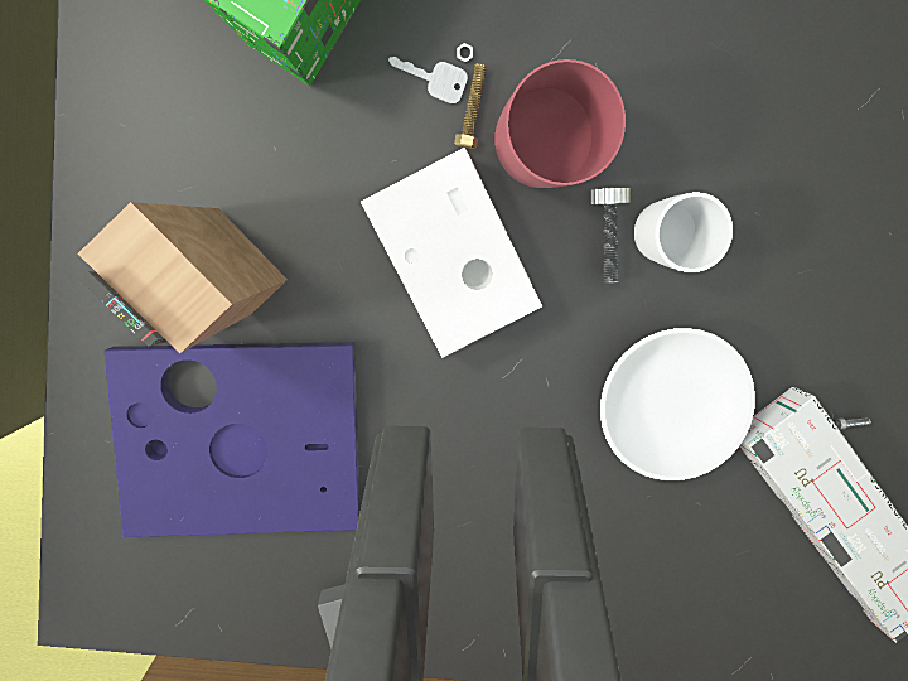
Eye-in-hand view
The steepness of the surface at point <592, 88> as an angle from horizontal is 89°.
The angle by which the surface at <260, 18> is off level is 0°.
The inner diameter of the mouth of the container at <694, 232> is 4.2 cm.
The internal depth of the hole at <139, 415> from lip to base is 0.3 cm.
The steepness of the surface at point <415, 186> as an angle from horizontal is 0°.
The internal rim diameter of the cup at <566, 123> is 6.2 cm.
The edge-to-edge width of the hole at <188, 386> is 3.5 cm.
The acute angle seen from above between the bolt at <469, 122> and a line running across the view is 79°.
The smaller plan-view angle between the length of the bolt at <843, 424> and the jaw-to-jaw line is 4°.
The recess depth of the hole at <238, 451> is 0.4 cm.
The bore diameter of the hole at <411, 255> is 0.9 cm.
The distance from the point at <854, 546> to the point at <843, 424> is 8.3 cm.
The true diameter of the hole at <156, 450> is 1.4 cm.
